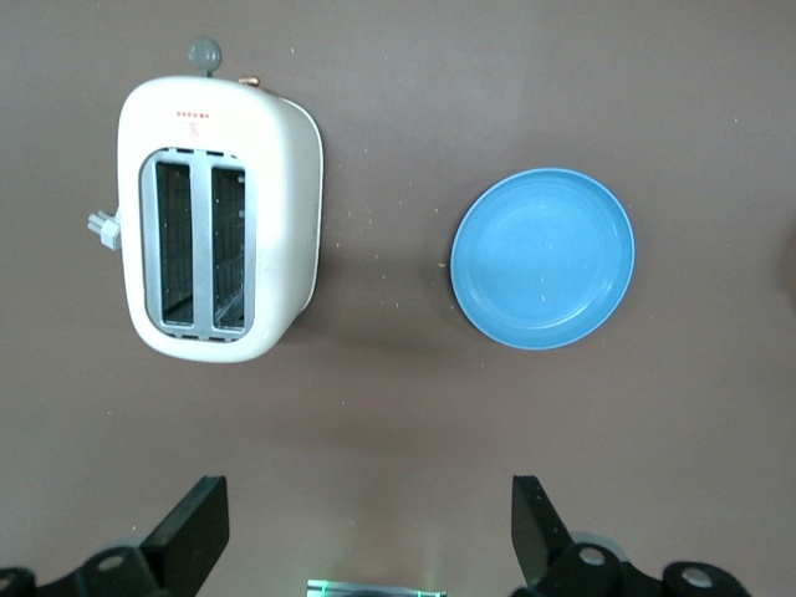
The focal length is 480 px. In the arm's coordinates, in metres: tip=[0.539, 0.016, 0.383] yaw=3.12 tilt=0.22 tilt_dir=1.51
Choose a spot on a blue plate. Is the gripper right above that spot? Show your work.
Blue plate: at (542, 255)
Where the gripper would land: (395, 252)
Offset right in the picture ≈ 0.163 m
Offset up in the picture ≈ -0.005 m
Picture right, in the arm's axes = (cos(yaw), sin(yaw)) = (cos(3.12), sin(3.12)) = (-1.000, 0.022)
Picture up, in the arm's axes = (-sin(yaw), cos(yaw)) = (-0.022, -1.000)
Move = offset right × picture right + offset up × picture up = 0.163 × (-1.000, 0.022) + (-0.005) × (-0.022, -1.000) = (-0.163, 0.009) m
New position = tip + move = (0.539, 0.016) + (-0.163, 0.009) = (0.376, 0.025) m
Length of the move = √((-0.163)² + 0.009²) = 0.163 m
Lined up (within 0.02 m)? 0.163 ≥ 0.02, so no
